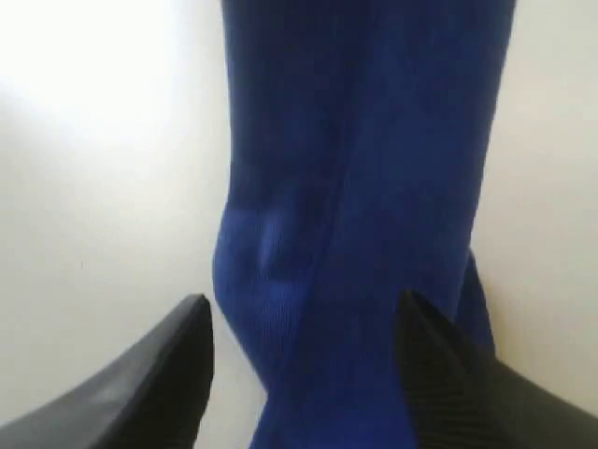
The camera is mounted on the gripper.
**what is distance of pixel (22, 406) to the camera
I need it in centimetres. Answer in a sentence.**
I'd say 24.3 cm.

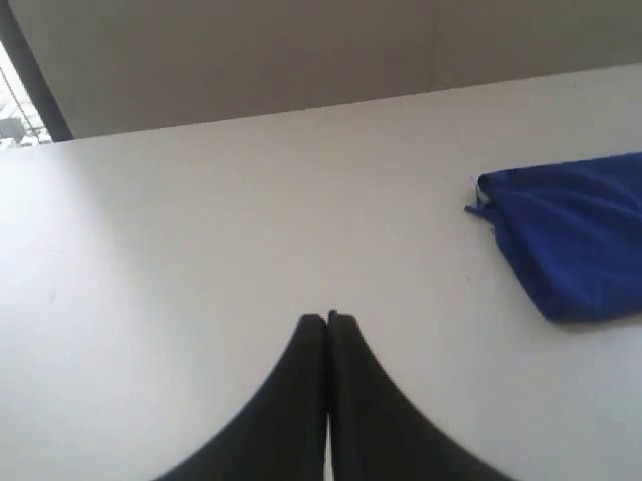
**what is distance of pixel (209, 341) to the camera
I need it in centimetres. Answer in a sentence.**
I'd say 38.8 cm.

